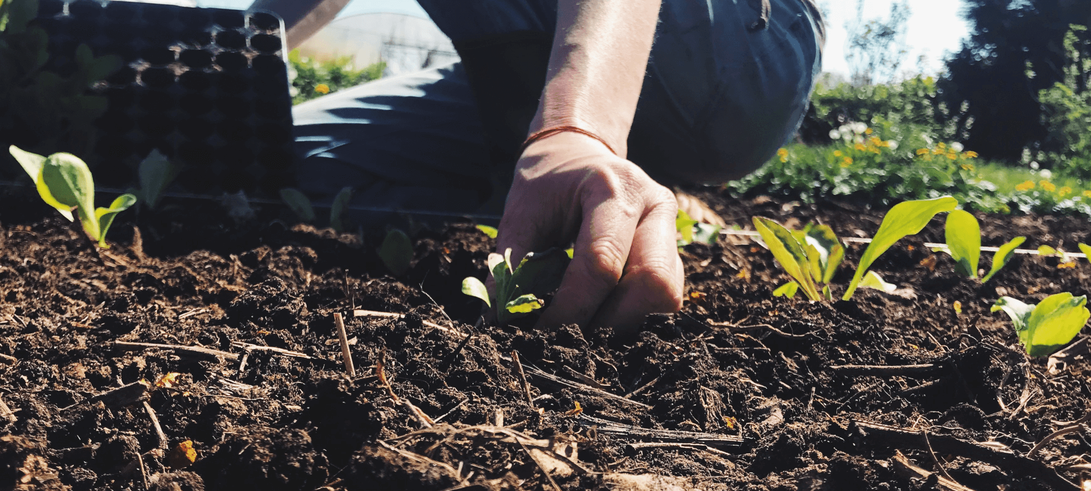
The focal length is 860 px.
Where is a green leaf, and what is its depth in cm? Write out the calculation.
Pixel: (898, 230)
Endpoints: (841, 297), (950, 196)
Apparent size = sqrt((950 - 841)^2 + (297 - 196)^2) = 149 px
Real size: about 9.1 cm
Distance from the camera = focal length * real size / apparent size = 860 * 9.1 / 149 = 52.5 cm
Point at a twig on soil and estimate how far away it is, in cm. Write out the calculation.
Pixel: (661, 434)
Endpoints: (578, 421), (742, 443)
Apparent size = sqrt((742 - 578)^2 + (443 - 421)^2) = 165 px
Real size: about 7.3 cm
Distance from the camera = focal length * real size / apparent size = 860 * 7.3 / 165 = 38.0 cm
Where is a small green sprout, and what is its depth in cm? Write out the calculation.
Pixel: (71, 191)
Endpoints: (12, 145), (112, 222)
Apparent size = sqrt((112 - 12)^2 + (222 - 145)^2) = 126 px
Real size: about 8.2 cm
Distance from the camera = focal length * real size / apparent size = 860 * 8.2 / 126 = 56.0 cm
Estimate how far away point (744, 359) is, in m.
0.456
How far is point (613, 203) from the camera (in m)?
0.491
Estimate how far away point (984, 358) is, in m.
0.429
